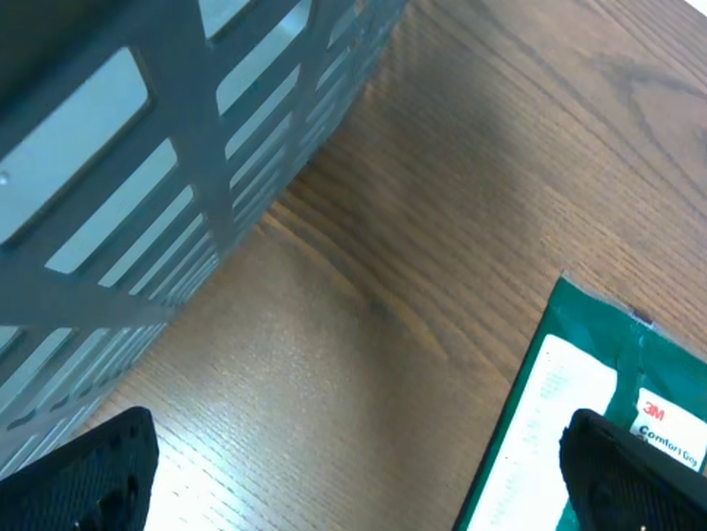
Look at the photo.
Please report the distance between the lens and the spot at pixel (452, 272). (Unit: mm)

About 305 mm.

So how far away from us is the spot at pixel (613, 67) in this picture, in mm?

About 355 mm.

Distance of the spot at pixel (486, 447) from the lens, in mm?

About 288 mm.

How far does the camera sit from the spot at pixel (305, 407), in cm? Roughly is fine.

About 28 cm.

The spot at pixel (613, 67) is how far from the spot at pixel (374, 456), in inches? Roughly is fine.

About 13 in.

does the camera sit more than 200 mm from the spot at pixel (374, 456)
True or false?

True.

